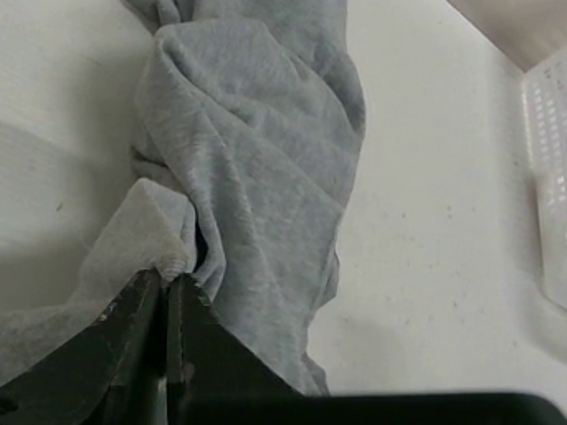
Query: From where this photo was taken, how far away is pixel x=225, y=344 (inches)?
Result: About 3.8 inches
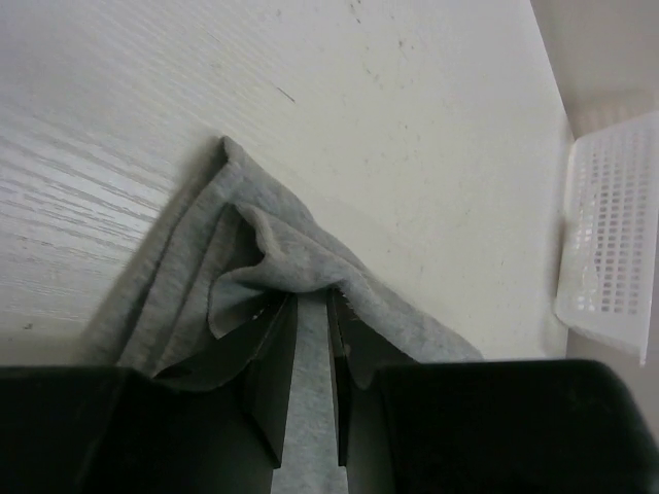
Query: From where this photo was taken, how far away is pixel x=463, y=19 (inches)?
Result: About 11.1 inches
